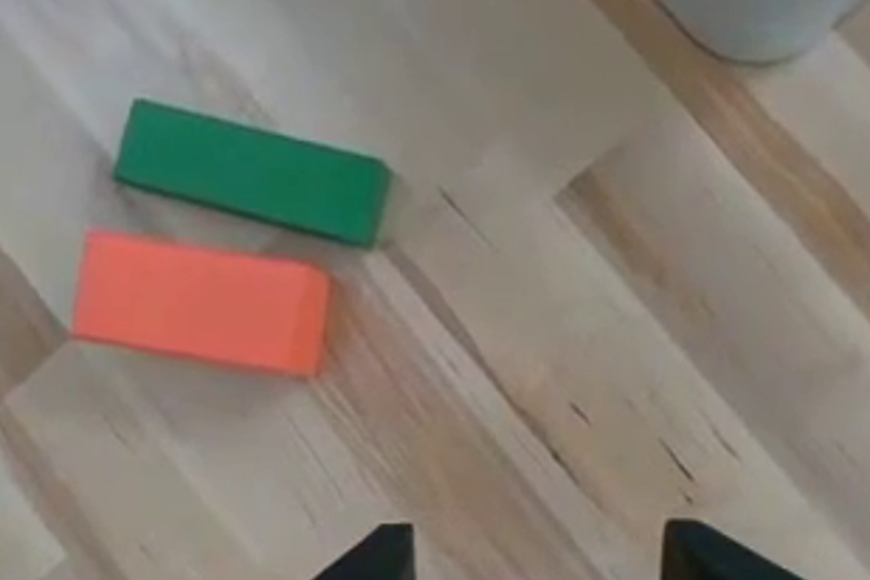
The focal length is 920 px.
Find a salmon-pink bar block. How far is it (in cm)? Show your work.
Pixel: (215, 305)
Edges: (78, 282), (326, 323)
Size in the image = √((326 - 78)² + (323 - 282)²) = 251 px
Physical size ≈ 6.7 cm
Distance from the camera = focal length × physical size / size in the image = 920 × 6.7 / 251 = 24.6 cm
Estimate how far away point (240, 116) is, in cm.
26.9
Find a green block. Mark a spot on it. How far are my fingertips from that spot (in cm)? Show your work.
Where the fingertips would meet: at (546, 559), depth ≈ 10.9 cm
Green block: at (280, 178), depth ≈ 25.3 cm
Forward = object depth - fingertip depth = 25.3 - 10.9 = 14.4 cm
Right of the fingertips ≈ -6.0 cm
Down from the fingertips ≈ -8.1 cm
Distance = √(forward² + right² + down²) = √(14.4² + (-6.0)² + (-8.1)²) = 17.6 cm
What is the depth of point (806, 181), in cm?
25.3
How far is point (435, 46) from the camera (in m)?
0.263
